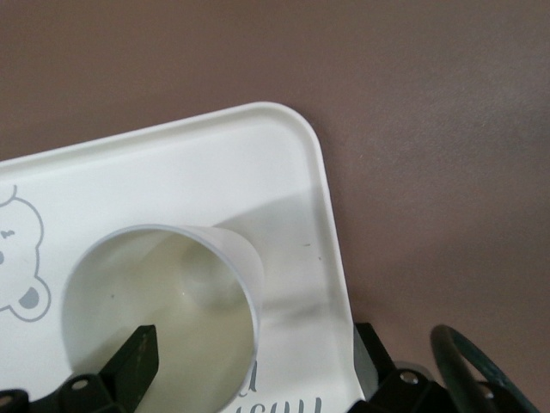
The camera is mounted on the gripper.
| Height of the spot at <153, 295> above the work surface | 3.2 cm. |
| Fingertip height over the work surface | 4.0 cm. |
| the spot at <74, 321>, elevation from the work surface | 8.2 cm. |
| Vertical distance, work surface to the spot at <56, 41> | 0.0 cm. |
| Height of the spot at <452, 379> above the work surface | 9.7 cm. |
